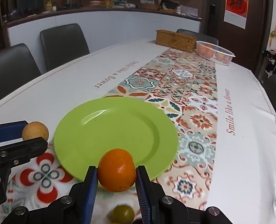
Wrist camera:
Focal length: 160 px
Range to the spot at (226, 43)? approximately 184.8 cm
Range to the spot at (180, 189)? approximately 21.0 cm
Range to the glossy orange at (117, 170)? approximately 10.1 cm
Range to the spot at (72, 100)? approximately 37.1 cm
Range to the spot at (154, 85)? approximately 46.5 cm
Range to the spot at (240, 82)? approximately 62.7 cm
